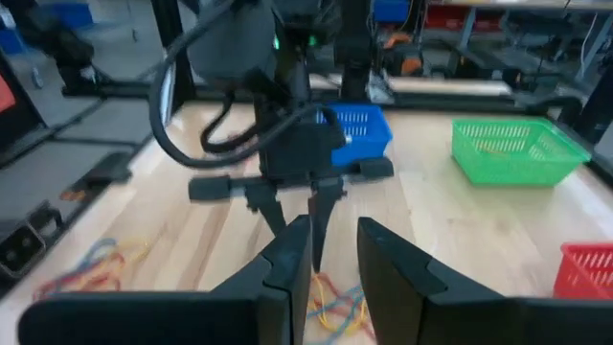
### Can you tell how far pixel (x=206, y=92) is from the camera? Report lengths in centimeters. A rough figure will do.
roughly 67 cm

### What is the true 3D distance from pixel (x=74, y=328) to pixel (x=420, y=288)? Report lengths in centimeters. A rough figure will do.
roughly 6 cm

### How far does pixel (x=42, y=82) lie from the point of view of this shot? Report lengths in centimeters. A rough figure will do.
roughly 295 cm

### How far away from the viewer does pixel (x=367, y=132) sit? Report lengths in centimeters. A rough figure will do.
roughly 55 cm

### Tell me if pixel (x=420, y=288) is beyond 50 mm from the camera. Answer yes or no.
yes

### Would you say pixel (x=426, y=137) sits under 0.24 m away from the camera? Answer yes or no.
no

